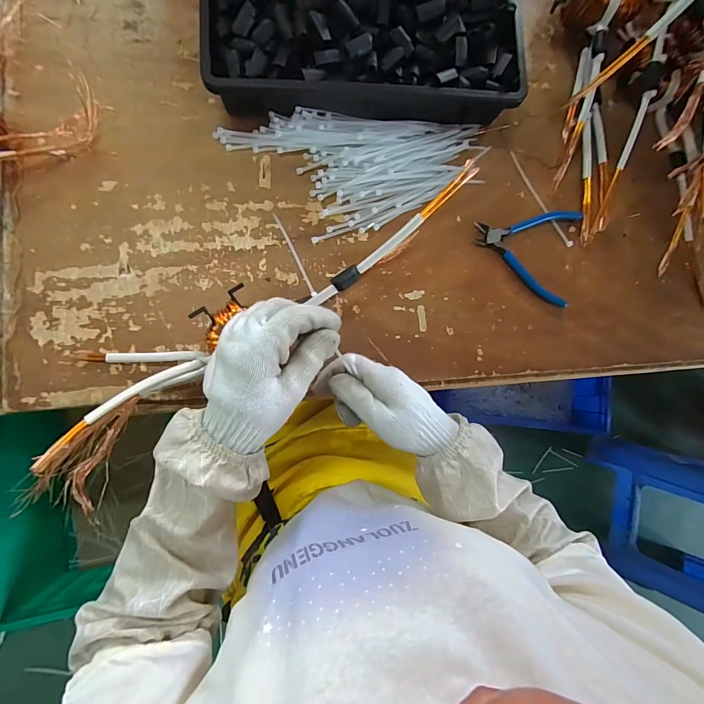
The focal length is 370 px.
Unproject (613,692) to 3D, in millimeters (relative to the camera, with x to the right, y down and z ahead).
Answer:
(140, 183, 196)

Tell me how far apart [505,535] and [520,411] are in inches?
36.34

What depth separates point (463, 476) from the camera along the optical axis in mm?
334

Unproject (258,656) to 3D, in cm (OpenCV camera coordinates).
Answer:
(-5.4, 17.5, 21.0)

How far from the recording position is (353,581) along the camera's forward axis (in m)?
0.24

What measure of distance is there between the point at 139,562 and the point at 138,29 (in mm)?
593

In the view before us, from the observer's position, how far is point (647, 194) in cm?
50.8

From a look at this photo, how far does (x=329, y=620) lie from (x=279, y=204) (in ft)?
1.37

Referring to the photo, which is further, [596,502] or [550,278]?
[596,502]

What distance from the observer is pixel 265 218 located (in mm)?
442

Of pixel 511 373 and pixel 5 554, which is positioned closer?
pixel 511 373

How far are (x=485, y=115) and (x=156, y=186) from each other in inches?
16.34

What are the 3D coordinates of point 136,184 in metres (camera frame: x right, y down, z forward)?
(-0.252, -0.196, 0.428)

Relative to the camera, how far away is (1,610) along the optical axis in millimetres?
813

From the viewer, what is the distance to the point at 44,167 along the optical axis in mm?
416

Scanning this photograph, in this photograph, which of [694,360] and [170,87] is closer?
[170,87]

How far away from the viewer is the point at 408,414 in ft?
1.06

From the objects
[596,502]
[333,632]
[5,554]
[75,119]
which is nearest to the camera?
[333,632]

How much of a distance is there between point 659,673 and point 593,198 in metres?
0.50

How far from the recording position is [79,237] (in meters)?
0.41

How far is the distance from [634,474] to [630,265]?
0.89 meters

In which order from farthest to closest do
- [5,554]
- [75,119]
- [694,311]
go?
1. [5,554]
2. [694,311]
3. [75,119]

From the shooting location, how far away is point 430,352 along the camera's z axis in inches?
17.82
